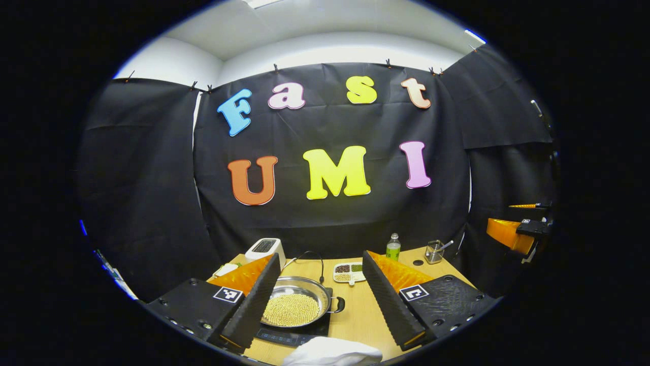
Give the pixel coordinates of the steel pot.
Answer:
(293, 308)

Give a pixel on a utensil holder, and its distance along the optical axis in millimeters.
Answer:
(434,251), 519 millimeters

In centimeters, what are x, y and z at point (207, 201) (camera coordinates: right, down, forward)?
(-69.8, 10.6, 79.2)

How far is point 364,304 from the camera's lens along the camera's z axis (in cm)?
39.4

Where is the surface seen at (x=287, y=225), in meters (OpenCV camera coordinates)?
(-0.194, 0.241, 0.825)

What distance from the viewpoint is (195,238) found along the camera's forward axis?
677 mm

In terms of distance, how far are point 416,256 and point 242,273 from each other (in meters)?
0.79

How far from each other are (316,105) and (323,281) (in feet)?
3.17

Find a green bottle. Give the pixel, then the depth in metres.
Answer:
(392, 247), 0.551 metres

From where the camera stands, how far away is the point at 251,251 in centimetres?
57.5

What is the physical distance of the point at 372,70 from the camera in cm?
74.7

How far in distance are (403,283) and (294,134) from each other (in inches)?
33.01

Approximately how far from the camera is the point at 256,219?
32.38 inches

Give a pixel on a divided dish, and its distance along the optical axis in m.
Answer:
(349, 272), 0.595 m

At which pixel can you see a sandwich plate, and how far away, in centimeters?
[223, 269], 54.3 centimeters

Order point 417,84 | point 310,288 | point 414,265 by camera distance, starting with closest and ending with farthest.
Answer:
point 310,288, point 414,265, point 417,84

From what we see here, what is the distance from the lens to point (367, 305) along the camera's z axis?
1.268ft

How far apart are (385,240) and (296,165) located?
26.10 inches

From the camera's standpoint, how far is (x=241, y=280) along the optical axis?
8.5 centimetres

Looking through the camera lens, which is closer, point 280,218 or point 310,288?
point 310,288

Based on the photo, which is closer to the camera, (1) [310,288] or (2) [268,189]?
(1) [310,288]

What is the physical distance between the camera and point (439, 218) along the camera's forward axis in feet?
2.47

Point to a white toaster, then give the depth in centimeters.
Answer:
[264, 248], 61.1 centimeters
